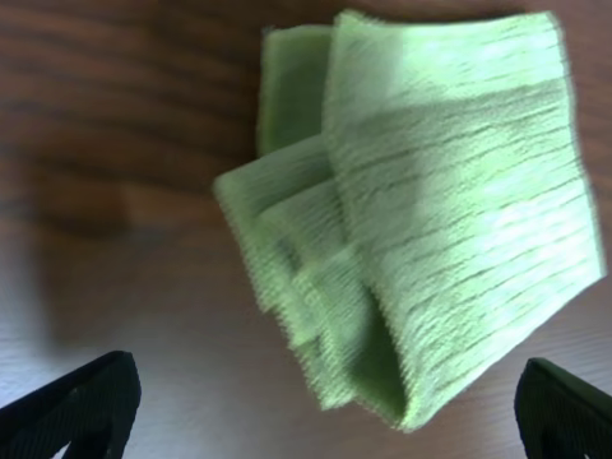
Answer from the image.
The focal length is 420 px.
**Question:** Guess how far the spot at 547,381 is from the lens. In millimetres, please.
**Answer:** 81 mm

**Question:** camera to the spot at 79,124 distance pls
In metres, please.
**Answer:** 0.129 m

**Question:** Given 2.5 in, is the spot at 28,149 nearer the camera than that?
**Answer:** no

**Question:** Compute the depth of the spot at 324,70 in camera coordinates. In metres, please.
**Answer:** 0.150 m

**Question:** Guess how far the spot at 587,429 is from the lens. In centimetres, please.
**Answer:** 6.8 cm

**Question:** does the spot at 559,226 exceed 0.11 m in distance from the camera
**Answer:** yes

